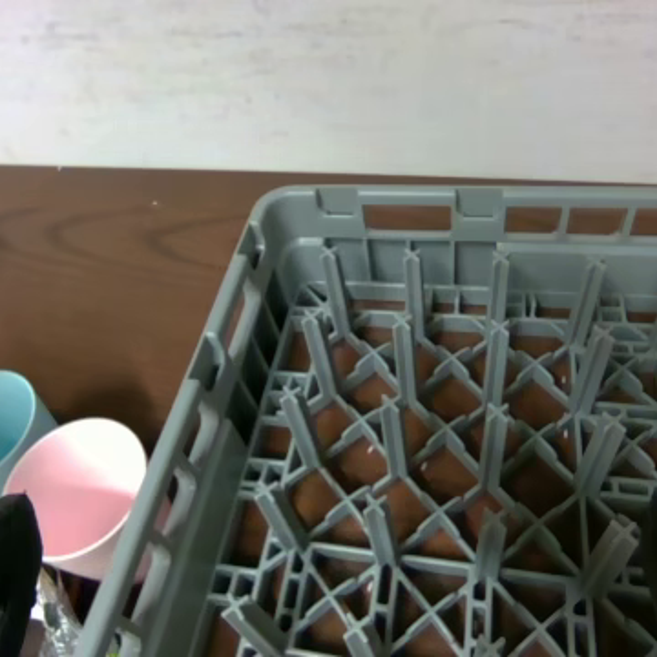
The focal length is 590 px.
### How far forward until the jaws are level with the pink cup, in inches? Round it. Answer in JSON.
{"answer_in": 7}

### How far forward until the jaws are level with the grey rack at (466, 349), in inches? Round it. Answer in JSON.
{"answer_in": 11}

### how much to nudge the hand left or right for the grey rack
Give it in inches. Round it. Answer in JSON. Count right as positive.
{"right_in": 3}

